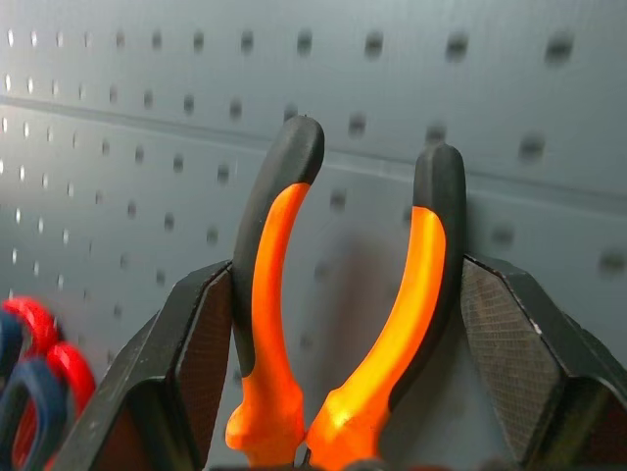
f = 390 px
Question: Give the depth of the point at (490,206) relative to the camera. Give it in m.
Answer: About 0.100 m from the camera.

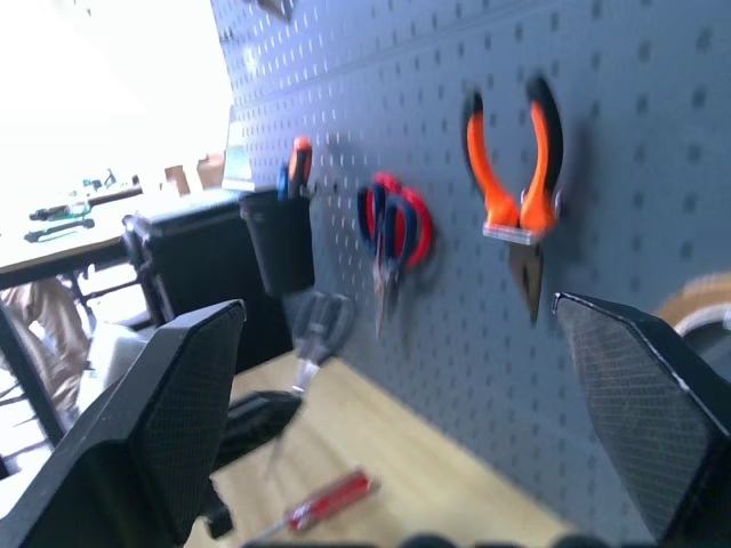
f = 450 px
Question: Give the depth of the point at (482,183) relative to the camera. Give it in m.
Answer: About 0.275 m from the camera.

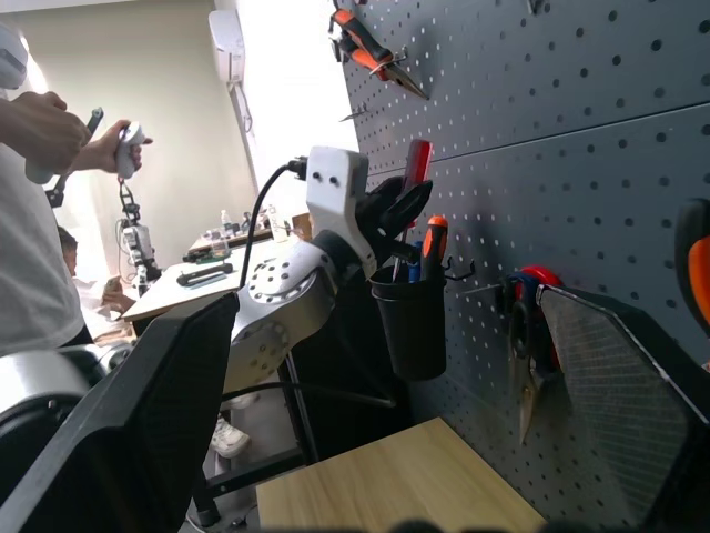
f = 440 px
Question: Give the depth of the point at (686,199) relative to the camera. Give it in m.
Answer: About 0.224 m from the camera.

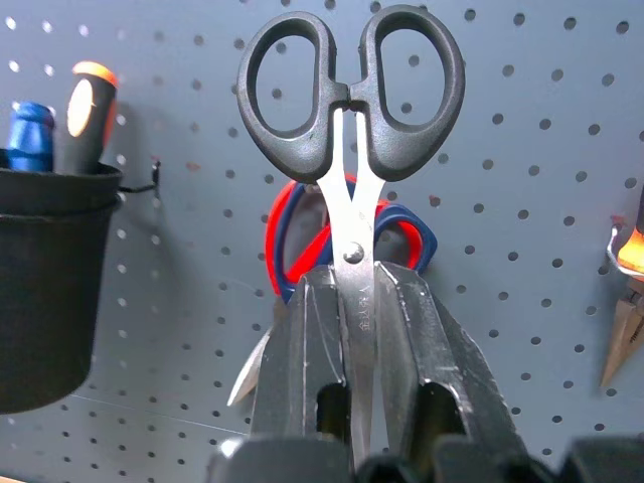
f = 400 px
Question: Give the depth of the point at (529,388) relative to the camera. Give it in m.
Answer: About 0.243 m from the camera.

